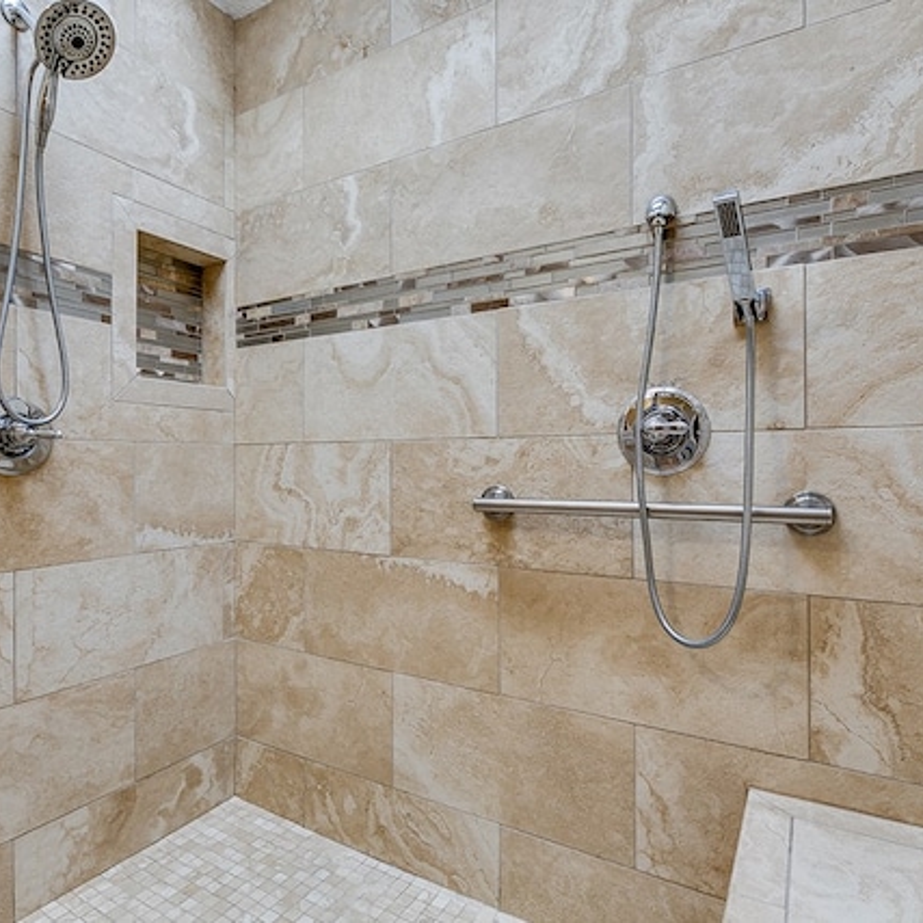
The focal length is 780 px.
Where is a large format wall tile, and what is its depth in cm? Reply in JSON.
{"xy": [653, 669], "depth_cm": 146.7}
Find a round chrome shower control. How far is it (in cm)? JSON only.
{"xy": [666, 431], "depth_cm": 143.2}
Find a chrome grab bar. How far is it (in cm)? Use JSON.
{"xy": [781, 515], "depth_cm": 130.4}
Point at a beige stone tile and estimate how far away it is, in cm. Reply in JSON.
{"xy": [718, 803], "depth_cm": 140.4}
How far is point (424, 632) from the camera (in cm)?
174.7
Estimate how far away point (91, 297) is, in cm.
174.5
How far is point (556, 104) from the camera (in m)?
1.571
